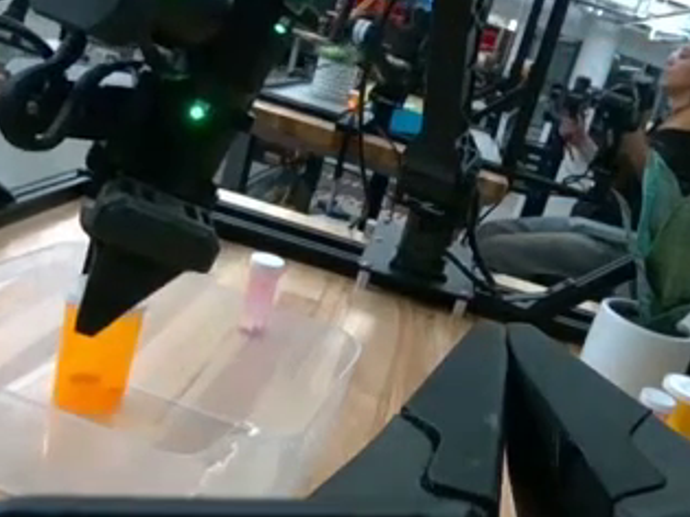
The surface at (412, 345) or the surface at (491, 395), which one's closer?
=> The surface at (491, 395)
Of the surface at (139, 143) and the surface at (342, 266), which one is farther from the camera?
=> The surface at (342, 266)
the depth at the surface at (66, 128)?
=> 0.368 meters
